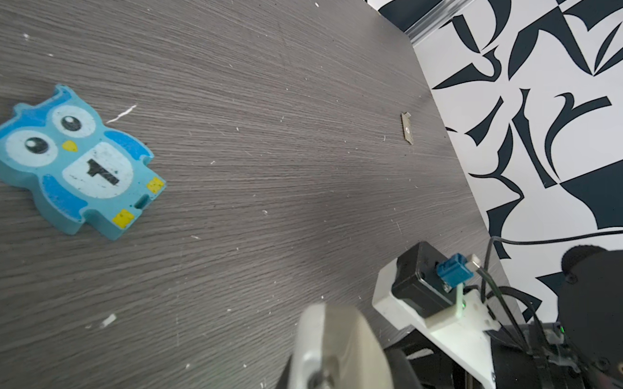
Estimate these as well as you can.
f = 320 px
Between the surface at 6,185 and the surface at 384,197, how much farther out is the latter?
a. 1.0 in b. 9.5 in c. 2.2 in d. 4.5 in
Answer: b.
Report the depth value at the surface at 350,104.
a. 30.9 in b. 17.0 in
Answer: b.
Please identify which of the surface at 384,45 and the surface at 19,308 is nearest the camera.
a. the surface at 384,45 b. the surface at 19,308
Answer: b.
Which has the larger depth value, the surface at 279,311 or the surface at 56,252?
a. the surface at 279,311 b. the surface at 56,252
Answer: a.
